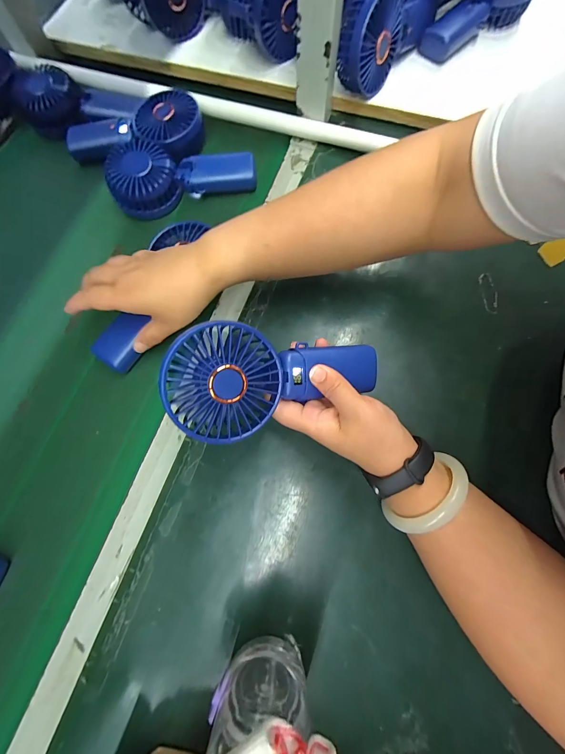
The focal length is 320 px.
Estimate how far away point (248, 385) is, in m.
0.232
